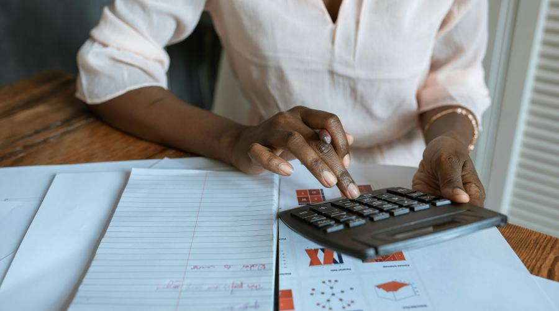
Q1. Looking at this photo, what's the depth of the calculator? Answer in inches.
A1. 25.1 inches.

Q2. Compare the depth of the calculator keypad and the gold bracelet. Which is farther?
A2. The gold bracelet.

Q3. For this image, determine the depth of pixel x=69, y=130. Answer in inches.
A3. 35.4 inches.

Q4. Would you say pixel x=112, y=76 lies more than 20 inches from where the camera is? (yes/no)
A4. Yes.

Q5. Distance of pixel x=124, y=229 from the lens? Answer in inches.
A5. 26.9 inches.

Q6. What's the z-distance of pixel x=97, y=229 from the camera? Answer in inches.
A6. 27.4 inches.

